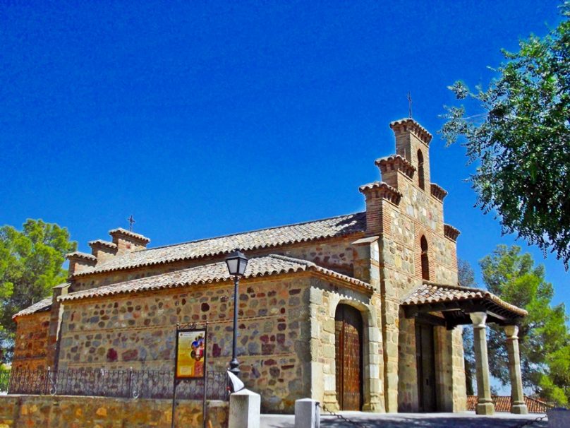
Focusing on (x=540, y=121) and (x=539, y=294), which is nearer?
(x=540, y=121)

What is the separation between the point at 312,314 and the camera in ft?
47.5

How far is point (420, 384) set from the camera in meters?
19.0

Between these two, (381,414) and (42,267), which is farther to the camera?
(42,267)

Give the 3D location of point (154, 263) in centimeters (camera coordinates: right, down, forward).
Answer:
(-447, 168, 2067)

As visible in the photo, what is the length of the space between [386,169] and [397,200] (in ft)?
3.91

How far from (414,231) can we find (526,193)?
6648 mm

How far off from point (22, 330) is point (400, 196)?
1515 cm

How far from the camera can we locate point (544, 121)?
41.5 ft

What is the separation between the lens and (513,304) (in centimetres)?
3167

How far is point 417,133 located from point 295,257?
6542 millimetres

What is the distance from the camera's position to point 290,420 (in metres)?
12.5

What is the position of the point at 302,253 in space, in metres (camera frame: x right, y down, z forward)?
(0.53, 1.23, 18.52)

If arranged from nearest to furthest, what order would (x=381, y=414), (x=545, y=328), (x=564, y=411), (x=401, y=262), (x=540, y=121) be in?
(x=564, y=411)
(x=540, y=121)
(x=381, y=414)
(x=401, y=262)
(x=545, y=328)

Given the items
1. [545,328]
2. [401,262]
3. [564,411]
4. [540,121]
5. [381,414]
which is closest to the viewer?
[564,411]

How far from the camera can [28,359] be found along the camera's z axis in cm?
2236

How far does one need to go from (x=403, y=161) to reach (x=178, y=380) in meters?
10.1

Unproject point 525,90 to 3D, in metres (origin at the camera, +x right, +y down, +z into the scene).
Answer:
(5.29, -2.70, 13.22)

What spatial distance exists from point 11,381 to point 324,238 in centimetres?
1056

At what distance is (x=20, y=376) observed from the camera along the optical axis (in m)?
18.0

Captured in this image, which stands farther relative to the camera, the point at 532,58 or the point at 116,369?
the point at 116,369

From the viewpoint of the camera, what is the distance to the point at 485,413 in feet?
51.6

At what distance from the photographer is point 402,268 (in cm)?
1839
